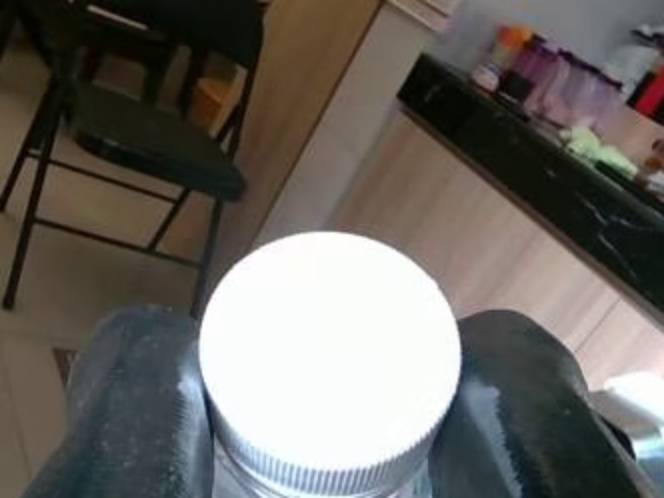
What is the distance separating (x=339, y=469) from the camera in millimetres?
80

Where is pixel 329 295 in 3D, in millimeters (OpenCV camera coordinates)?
(0, 5, 91)

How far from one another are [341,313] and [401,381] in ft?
0.034

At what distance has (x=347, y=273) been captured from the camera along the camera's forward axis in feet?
0.305

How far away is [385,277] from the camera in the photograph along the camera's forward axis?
93 millimetres

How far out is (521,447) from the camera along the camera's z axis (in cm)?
7.2

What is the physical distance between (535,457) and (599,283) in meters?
1.062

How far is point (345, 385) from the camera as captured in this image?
8.4cm

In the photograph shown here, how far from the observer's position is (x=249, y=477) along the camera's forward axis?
0.283 feet

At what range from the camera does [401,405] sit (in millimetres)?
83

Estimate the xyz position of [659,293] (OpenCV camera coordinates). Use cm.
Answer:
(38.6, 5.4, 99.5)

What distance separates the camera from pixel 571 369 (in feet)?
0.280

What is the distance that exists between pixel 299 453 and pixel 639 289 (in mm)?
1004

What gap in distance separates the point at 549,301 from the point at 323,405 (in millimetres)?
1101

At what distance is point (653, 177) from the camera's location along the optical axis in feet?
4.069

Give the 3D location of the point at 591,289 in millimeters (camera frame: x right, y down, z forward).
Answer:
(338, 54, 1095)
